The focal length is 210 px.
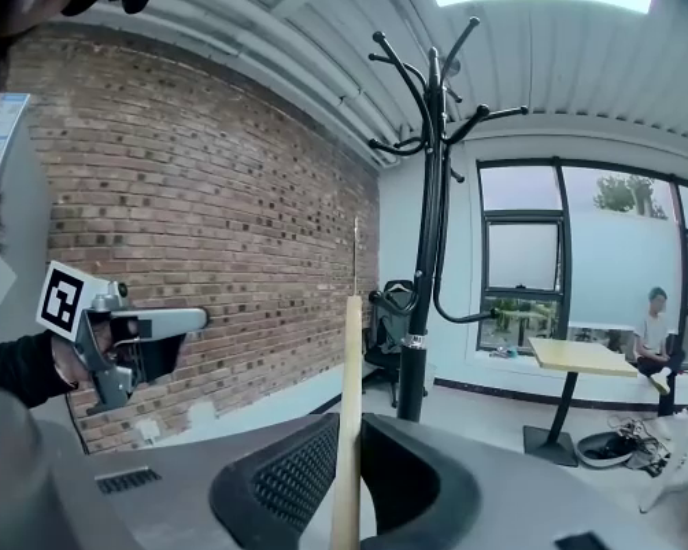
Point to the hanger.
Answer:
(350, 365)

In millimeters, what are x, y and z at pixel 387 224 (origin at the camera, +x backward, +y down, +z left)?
(-2481, -622, -517)

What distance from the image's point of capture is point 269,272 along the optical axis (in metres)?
1.321

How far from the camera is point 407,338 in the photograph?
1.196 ft

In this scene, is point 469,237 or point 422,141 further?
point 469,237

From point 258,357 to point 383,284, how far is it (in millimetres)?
1688

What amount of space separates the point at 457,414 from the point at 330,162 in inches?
99.60

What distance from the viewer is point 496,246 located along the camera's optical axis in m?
2.027

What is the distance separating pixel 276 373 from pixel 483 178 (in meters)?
2.906

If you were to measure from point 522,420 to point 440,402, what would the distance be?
800 millimetres

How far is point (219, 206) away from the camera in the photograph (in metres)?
1.062

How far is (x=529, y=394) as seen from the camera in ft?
4.748

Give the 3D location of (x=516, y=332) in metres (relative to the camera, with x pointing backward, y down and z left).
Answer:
(-1.900, 0.609, -1.997)

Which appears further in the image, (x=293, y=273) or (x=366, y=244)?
(x=366, y=244)

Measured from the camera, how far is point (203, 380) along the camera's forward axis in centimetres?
92.0

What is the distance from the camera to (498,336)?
200.0 centimetres

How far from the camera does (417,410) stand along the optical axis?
349mm

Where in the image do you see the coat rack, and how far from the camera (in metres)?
(433, 228), 0.346 metres

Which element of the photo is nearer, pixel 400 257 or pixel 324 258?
pixel 324 258
